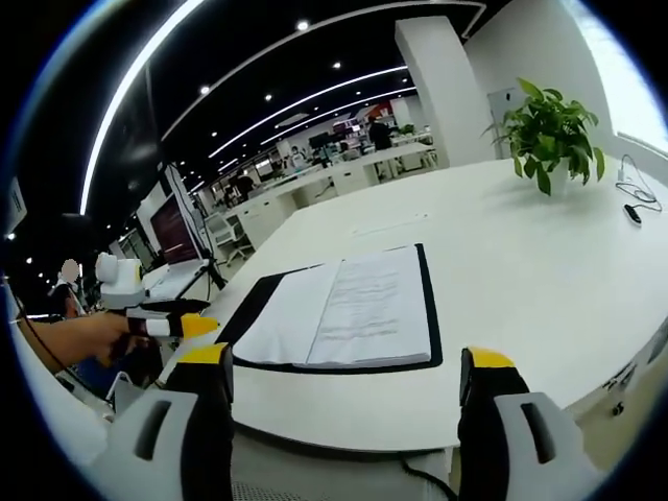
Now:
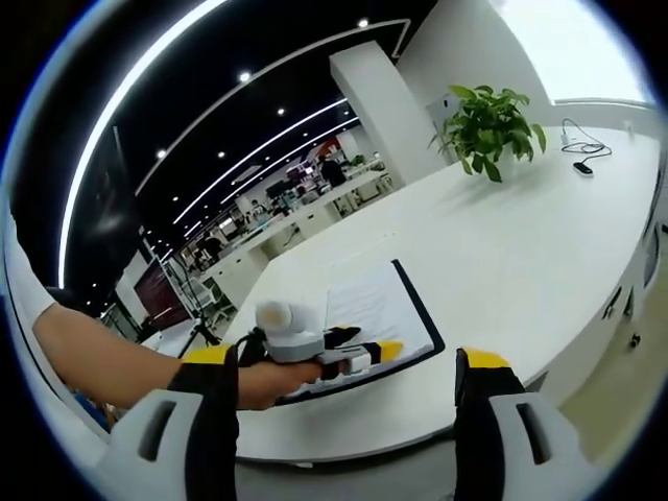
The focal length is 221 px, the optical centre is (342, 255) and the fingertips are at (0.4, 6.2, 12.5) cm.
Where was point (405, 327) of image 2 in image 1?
[407, 324]
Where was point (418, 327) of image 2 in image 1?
[420, 328]
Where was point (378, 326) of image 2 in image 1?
[380, 314]
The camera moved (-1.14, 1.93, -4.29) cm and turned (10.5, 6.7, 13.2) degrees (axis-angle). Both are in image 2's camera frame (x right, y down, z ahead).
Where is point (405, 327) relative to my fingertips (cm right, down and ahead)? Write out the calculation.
Same point in image 1: (407, 324)
Lens distortion: small
Corrected for the turn = (407, 324) rotated by (-10.5, -6.7, -13.2) degrees = (403, 353)
Shift in y = 353 - 327 = 26 px
Pixels from centre = 353 - 255 = 98 px
Depth = (focal length * move down - pixels from centre * move ahead) / shift = (221 * 1.93 - 98 * (-4.29)) / 26 = (426.53 - (-420.42)) / 26 = 846.95 / 26 = 32.6 cm
Right of the camera ~ 9.9 cm
Down from the camera ~ 11.3 cm
From the fingertips = (right, down, depth) - fingertips = (9.9, 11.3, 32.6) - (0.4, 6.2, 12.5) = (9.5, 5.1, 20.1) cm
Between the fingers? no
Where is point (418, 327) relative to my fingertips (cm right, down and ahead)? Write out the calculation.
Same point in image 1: (420, 328)
Lens distortion: small
Corrected for the turn = (420, 328) rotated by (-10.5, -6.7, -13.2) degrees = (416, 354)
Shift in y = 354 - 327 = 27 px
Pixels from centre = 354 - 255 = 99 px
Depth = (focal length * move down - pixels from centre * move ahead) / shift = (221 * 1.93 - 99 * (-4.29)) / 27 = (426.53 - (-424.71)) / 27 = 851.24 / 27 = 31.5 cm
Right of the camera ~ 11.7 cm
Down from the camera ~ 11.1 cm
From the fingertips = (right, down, depth) - fingertips = (11.7, 11.1, 31.5) - (0.4, 6.2, 12.5) = (11.3, 4.9, 19.0) cm
Between the fingers? no
